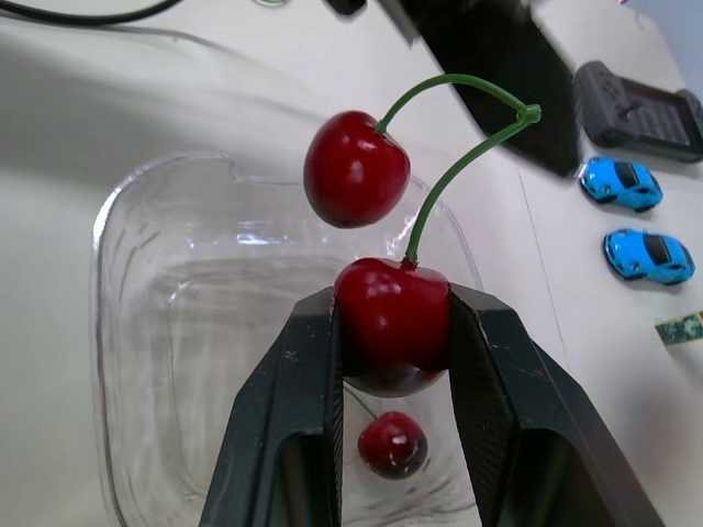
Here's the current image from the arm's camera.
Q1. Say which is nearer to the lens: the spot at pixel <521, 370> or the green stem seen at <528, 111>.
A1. The spot at pixel <521, 370>.

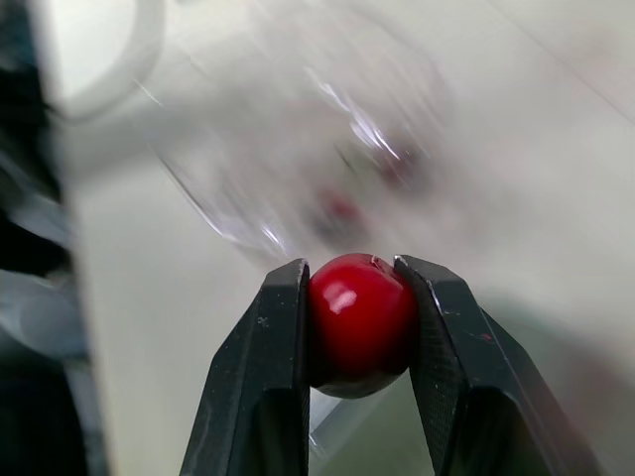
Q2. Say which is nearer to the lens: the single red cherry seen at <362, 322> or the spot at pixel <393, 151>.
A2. The single red cherry seen at <362, 322>.

